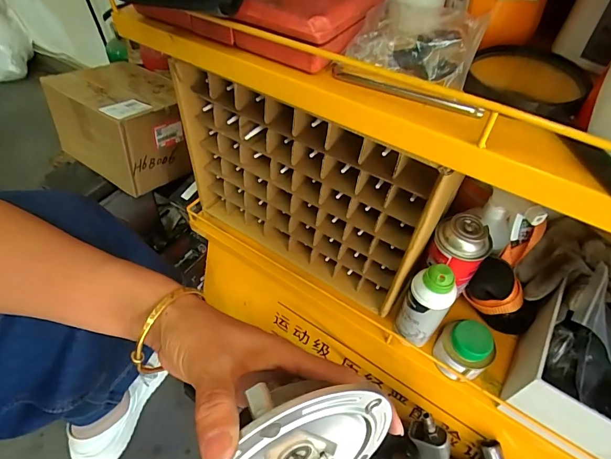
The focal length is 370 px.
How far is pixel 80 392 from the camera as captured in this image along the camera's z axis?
0.352 meters

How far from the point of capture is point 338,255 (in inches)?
21.09

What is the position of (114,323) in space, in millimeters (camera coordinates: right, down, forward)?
(-127, 62, 245)

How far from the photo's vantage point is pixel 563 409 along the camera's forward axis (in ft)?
1.304

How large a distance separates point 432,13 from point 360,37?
0.198 feet

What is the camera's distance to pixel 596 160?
0.769 feet

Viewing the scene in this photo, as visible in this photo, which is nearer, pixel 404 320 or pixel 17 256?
pixel 17 256

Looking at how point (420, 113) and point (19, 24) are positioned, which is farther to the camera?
point (19, 24)

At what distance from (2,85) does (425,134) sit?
1705 millimetres

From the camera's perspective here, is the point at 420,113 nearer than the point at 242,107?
Yes

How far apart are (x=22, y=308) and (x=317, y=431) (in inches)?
8.36

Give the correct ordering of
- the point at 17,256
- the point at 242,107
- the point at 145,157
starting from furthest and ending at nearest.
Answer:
the point at 145,157
the point at 242,107
the point at 17,256

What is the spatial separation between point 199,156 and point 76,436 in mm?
470

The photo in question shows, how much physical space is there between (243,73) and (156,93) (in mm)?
485

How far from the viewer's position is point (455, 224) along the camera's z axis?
1.441 feet

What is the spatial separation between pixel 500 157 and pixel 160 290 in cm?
24.4

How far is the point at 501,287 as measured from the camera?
0.477 meters

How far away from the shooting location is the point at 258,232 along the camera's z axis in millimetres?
638

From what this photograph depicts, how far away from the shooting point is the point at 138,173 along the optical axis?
0.713 metres

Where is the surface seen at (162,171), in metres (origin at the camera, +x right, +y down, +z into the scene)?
(-0.292, -0.118, 0.759)

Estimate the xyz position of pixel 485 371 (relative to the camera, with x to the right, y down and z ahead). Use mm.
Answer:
(246, 193, 507)

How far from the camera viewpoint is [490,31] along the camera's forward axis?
0.316m

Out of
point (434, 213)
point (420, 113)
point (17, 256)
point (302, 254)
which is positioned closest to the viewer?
point (17, 256)
